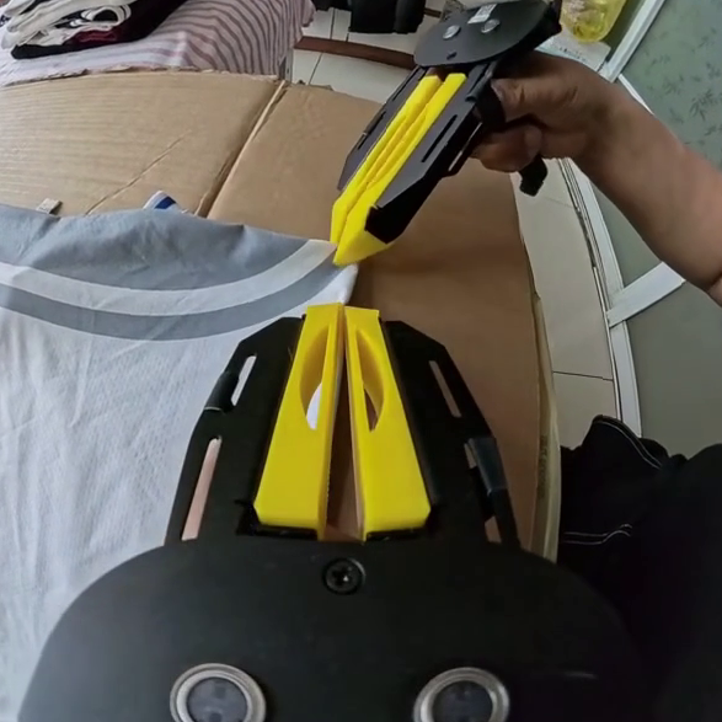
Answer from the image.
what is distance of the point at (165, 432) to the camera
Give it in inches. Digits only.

6.5

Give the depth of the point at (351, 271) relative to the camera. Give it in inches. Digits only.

8.1

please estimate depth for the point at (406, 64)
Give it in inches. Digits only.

48.2

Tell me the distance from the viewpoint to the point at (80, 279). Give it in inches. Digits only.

6.4

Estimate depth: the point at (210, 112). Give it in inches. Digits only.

9.3

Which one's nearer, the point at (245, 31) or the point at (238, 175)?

point at (238, 175)

